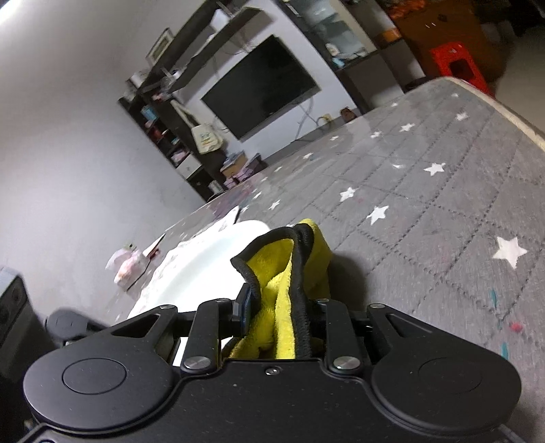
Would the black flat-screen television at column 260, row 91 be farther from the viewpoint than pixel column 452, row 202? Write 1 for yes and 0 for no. 1
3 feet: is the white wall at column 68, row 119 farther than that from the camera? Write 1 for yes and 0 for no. 1
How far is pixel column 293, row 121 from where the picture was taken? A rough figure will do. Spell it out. seven feet
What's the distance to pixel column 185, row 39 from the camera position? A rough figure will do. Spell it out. six feet
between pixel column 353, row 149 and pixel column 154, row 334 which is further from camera pixel column 353, row 149
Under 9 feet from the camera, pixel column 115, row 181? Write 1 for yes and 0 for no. 1
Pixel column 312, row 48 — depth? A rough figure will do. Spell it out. six feet
